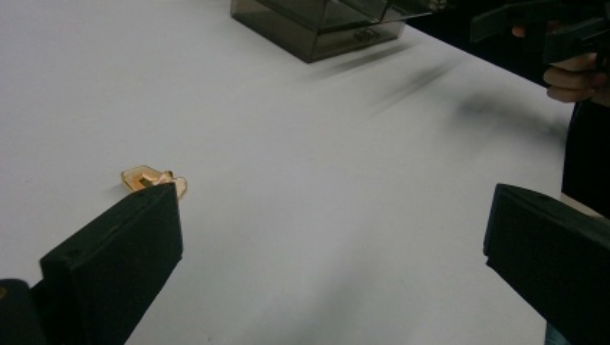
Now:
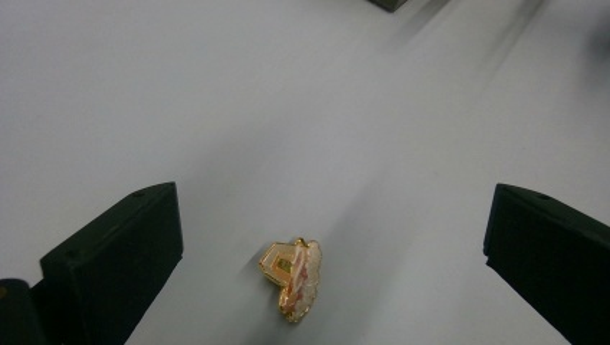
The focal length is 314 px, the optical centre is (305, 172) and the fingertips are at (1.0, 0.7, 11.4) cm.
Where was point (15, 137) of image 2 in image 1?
out of view
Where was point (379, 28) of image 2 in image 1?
[295, 70]
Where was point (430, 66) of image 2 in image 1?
[330, 98]
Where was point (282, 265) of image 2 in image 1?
[143, 183]
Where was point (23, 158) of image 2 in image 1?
out of view
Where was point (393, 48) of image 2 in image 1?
[303, 83]
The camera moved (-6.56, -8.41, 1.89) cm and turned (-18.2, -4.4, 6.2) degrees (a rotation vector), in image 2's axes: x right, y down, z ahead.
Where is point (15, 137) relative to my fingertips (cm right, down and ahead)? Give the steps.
In image 1: out of view, so can't triangulate
Estimated depth ≈ 17.6 cm
Right of the camera ≈ -16.5 cm
Down from the camera ≈ -2.0 cm
From the fingertips = (right, down, depth) - fingertips = (-16.5, -2.0, 17.6) - (1.0, 0.7, 11.4) = (-17.5, -2.7, 6.2) cm
Would closing now pinch that exact spot? no
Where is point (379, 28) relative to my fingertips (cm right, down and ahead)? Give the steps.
In image 1: (295, 70)
Lens distortion: small
Corrected for the turn = (295, 70) rotated by (18.2, 4.4, -6.2) degrees = (301, -57)
Shift in y = -57 - 28 = -85 px
Pixels from centre = -57 - 172 = -229 px
Depth = (focal length * move down - pixels from centre * move ahead) / shift = (314 * (-8.41) - (-229) * 1.89) / (-85) = (-2640.74 - (-432.81)) / (-85) = -2207.93 / (-85) = 26.0 cm
Right of the camera ≈ 6.2 cm
Down from the camera ≈ -12.1 cm
From the fingertips = (right, down, depth) - fingertips = (6.2, -12.1, 26.0) - (1.0, 0.7, 11.4) = (5.2, -12.8, 14.6) cm
Would closing now pinch that exact spot? no
